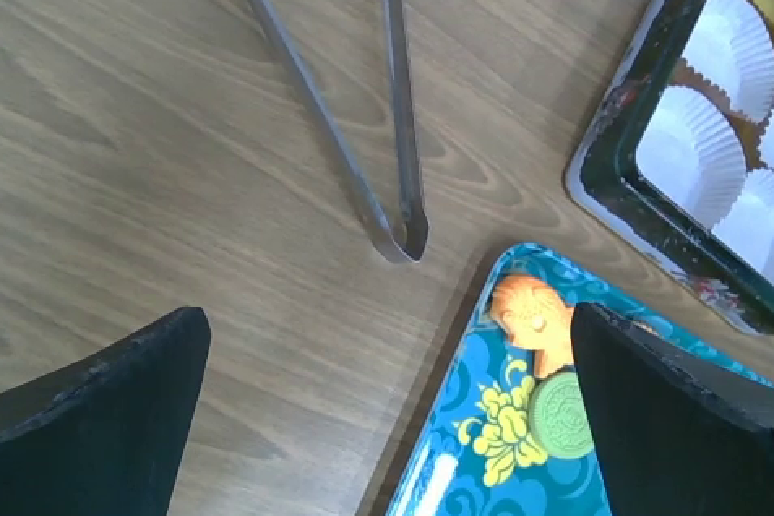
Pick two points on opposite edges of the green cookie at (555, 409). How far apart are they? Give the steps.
Physical size: about 4.2 cm
Opposite edges: (548, 380), (568, 459)
Size in pixels = sqrt((568 - 548)^2 + (459 - 380)^2) = 81 px
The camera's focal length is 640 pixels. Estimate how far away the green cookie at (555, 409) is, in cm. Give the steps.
Distance = focal length * physical size / size in pixels = 640 * 4.2 / 81 = 33.2 cm
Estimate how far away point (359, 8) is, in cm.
32.3
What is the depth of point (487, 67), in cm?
34.6
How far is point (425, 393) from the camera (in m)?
0.314
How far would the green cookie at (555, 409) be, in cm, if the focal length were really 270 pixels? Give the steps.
Distance = focal length * physical size / size in pixels = 270 * 4.2 / 81 = 14.0 cm
